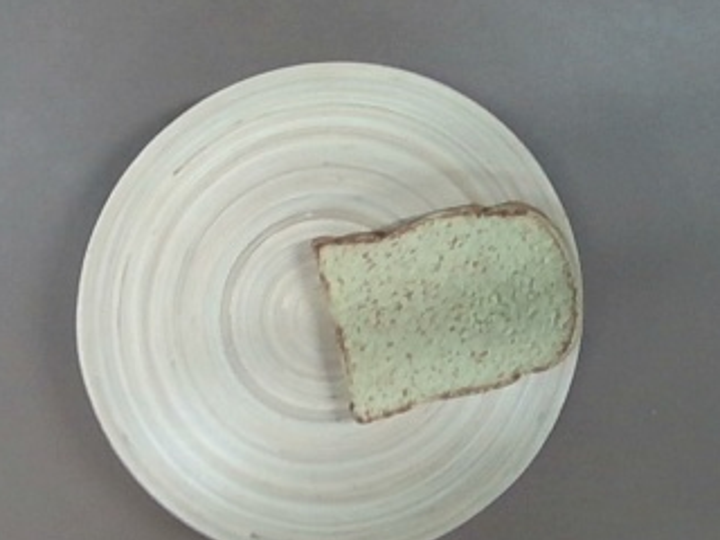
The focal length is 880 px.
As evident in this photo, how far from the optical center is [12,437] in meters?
0.533

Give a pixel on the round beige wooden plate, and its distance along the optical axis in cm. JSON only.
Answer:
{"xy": [208, 304], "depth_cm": 52.9}

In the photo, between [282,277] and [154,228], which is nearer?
[154,228]

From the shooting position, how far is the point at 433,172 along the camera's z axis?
1.762ft

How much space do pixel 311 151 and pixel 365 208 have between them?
0.048m

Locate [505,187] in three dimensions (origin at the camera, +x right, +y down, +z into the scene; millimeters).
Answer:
(84, -47, 541)

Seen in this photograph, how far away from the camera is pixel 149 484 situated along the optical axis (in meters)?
0.523

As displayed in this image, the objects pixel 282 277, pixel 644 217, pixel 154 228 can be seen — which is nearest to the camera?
pixel 154 228

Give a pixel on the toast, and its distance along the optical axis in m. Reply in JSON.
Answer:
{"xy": [448, 309], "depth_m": 0.534}

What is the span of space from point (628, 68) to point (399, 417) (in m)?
0.259

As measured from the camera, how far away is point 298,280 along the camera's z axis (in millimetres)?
545

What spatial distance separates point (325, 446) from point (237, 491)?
0.208 ft

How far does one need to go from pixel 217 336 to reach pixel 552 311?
20.0 cm

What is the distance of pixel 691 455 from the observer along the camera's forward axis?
24.66 inches

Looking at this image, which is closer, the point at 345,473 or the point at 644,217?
the point at 345,473

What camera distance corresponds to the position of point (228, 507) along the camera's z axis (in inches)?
21.22

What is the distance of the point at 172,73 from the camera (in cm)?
52.9

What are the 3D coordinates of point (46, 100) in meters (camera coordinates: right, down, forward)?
(-0.188, -0.102, 0.514)

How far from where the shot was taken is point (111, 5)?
1.691ft
